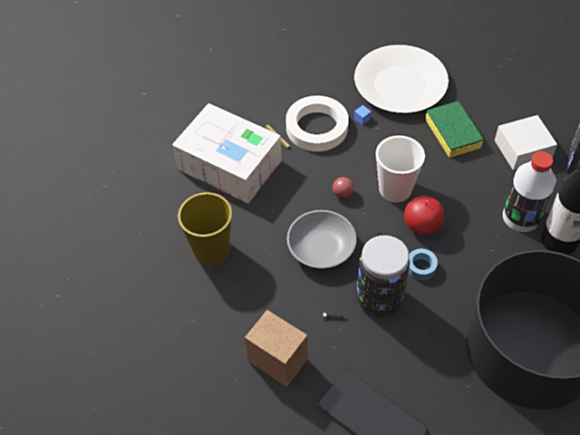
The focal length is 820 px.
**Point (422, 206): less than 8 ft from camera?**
yep

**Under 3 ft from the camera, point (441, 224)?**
nope

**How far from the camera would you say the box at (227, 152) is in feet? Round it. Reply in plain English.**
I'd estimate 4 ft.

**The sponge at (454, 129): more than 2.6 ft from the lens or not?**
yep

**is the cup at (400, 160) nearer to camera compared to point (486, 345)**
nope

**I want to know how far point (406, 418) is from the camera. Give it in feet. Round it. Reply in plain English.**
I'd estimate 4 ft.

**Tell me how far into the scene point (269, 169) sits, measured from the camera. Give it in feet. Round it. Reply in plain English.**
5 ft or so.

